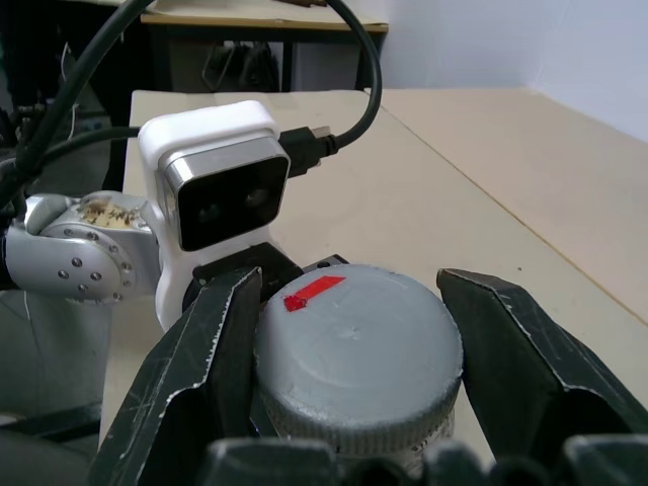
In this photo, of point (599, 324) and point (381, 452), the more distant one is point (599, 324).
The camera is separated from point (238, 308) by 8 centimeters.
Relative to the camera, point (105, 205) sits at a depth of 23 centimeters.
From the look of it, point (332, 280) is 10 centimeters from the camera.
A string stretched from point (332, 280) to point (135, 392) would measure 5 centimeters.
Point (135, 392) has a depth from the camera of 6 centimeters.
The depth of point (419, 407) is 7 centimeters.
